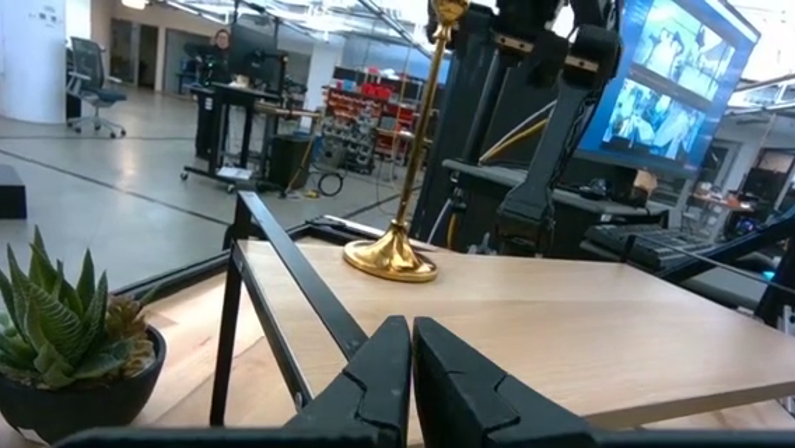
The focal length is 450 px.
Determine the lateral and vertical displacement of the end effector required to align it with the plant pot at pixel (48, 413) in the gripper's frame.
[A] 22 centimetres left, then 14 centimetres down
[B] 22 centimetres right, then 14 centimetres down
[C] 22 centimetres right, then 14 centimetres up
[D] 22 centimetres left, then 14 centimetres up

A

What forward distance along the gripper's pointing direction separates the fingertips from the plant pot?
[A] 4 centimetres
[B] 6 centimetres
[C] 14 centimetres
[D] 9 centimetres

C

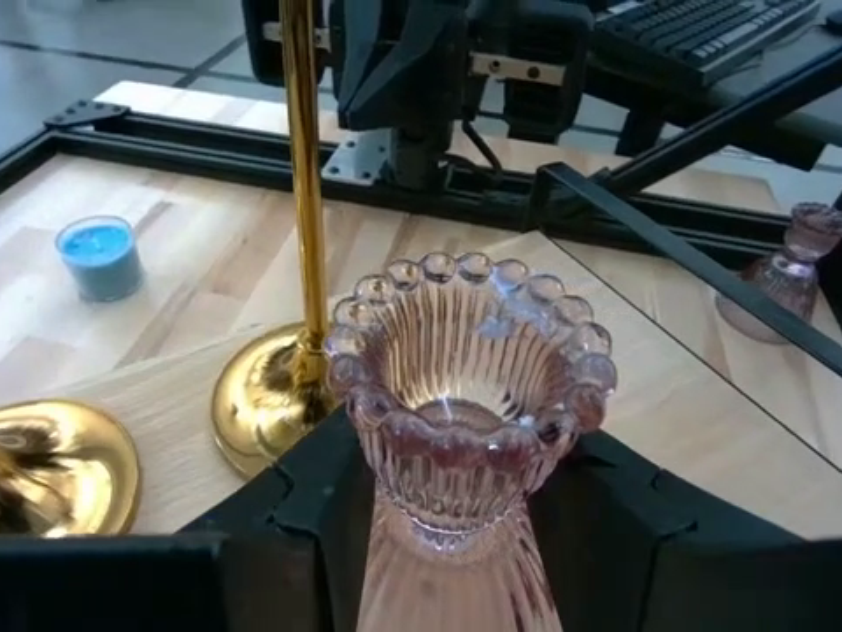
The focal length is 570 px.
What forward distance along the gripper's pointing direction separates the fingertips from the gold candlestick at pixel (272, 397)?
[A] 6 centimetres
[B] 10 centimetres

A

